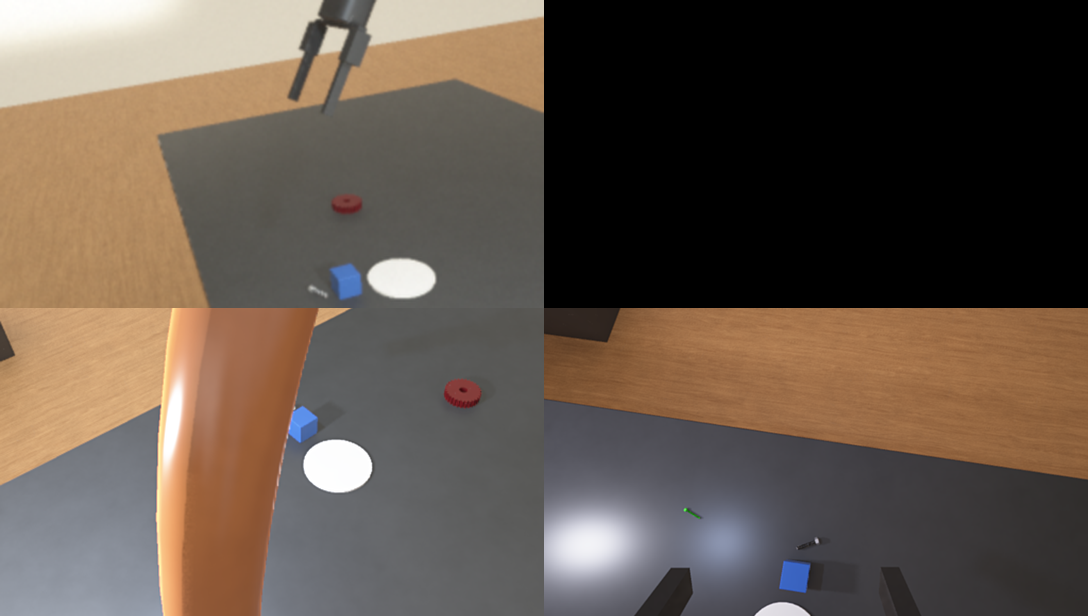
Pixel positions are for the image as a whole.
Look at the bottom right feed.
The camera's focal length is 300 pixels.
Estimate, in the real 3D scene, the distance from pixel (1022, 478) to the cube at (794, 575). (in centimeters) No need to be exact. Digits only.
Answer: 37
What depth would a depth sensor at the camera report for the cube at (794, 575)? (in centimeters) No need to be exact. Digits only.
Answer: 38
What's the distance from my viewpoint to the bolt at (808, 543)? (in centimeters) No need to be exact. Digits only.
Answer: 42
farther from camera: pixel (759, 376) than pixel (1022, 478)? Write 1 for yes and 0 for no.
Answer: 1
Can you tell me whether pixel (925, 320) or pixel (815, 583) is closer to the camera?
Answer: pixel (815, 583)
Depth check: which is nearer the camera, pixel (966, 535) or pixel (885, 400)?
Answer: pixel (966, 535)
